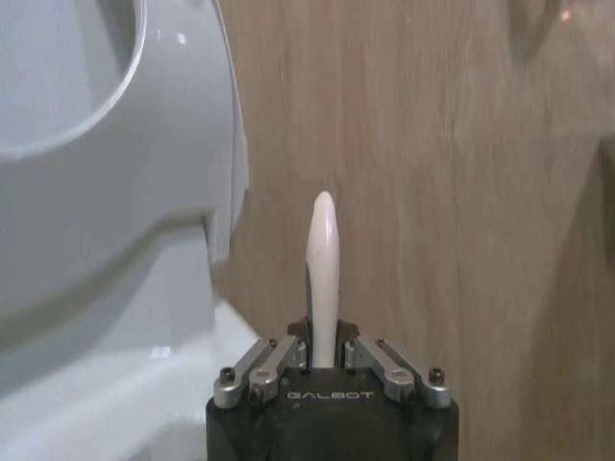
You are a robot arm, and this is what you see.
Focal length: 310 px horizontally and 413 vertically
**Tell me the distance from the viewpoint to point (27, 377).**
Its depth is about 0.201 m.

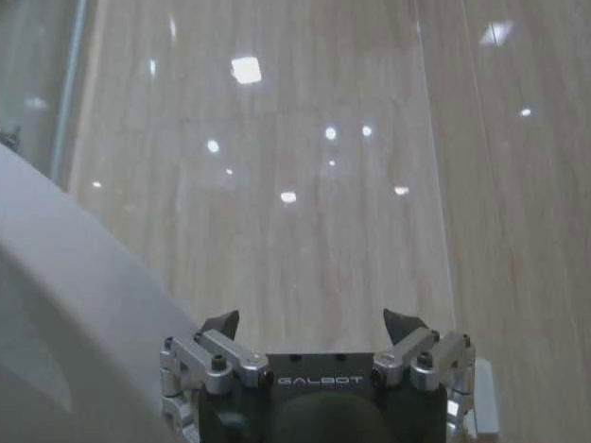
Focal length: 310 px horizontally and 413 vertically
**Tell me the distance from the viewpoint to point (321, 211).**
Its depth is about 0.738 m.

